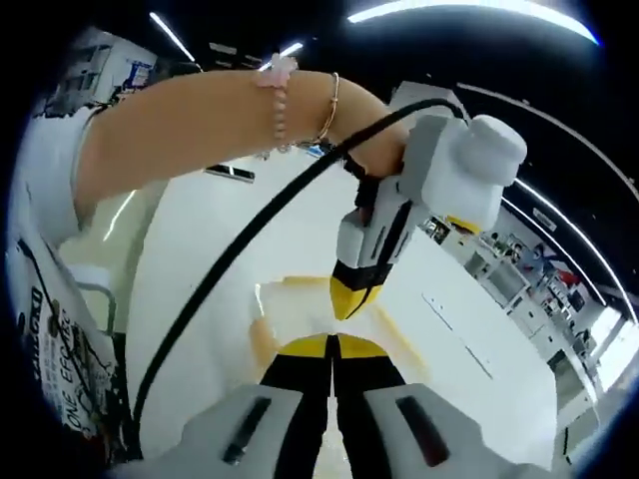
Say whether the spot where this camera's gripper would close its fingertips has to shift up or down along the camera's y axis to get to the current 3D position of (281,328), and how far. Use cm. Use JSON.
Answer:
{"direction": "down", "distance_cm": 4.8}

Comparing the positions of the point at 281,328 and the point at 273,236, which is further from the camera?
the point at 273,236

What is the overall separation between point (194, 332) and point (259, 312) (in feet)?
0.289

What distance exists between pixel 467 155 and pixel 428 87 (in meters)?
3.630

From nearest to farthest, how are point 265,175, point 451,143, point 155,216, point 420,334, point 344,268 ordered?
point 451,143 < point 344,268 < point 155,216 < point 420,334 < point 265,175

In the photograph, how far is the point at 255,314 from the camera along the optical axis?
236 mm

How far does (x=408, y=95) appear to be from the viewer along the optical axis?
2.672 meters

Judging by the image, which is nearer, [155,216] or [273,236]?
[155,216]

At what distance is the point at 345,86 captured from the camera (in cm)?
11.8

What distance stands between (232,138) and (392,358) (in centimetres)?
32.4

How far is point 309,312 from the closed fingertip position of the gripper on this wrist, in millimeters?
164

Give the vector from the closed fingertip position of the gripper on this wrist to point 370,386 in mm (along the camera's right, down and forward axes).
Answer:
(3, -2, -64)

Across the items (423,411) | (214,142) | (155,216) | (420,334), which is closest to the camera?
(423,411)

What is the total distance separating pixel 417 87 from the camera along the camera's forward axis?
8.277 feet

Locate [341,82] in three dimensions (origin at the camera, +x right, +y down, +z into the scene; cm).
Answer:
(0.8, -11.5, 11.8)

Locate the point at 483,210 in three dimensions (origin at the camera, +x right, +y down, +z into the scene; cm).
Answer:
(9.2, -2.0, 10.2)

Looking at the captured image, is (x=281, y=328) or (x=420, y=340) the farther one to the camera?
(x=420, y=340)

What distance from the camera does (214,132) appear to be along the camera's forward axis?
11.1 centimetres

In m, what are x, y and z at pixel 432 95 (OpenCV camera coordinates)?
(1.548, -2.256, 2.336)

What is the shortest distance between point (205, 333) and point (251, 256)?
0.521ft

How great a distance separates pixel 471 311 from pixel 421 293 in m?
0.244

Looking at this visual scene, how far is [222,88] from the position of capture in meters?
0.097

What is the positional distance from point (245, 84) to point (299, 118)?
4.7 cm

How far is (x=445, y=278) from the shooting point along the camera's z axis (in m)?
0.660

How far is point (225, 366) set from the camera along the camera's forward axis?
0.537 feet

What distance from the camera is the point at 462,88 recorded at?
1972 millimetres

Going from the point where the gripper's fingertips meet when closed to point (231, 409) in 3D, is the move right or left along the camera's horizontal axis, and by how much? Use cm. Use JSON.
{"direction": "left", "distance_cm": 4.1}
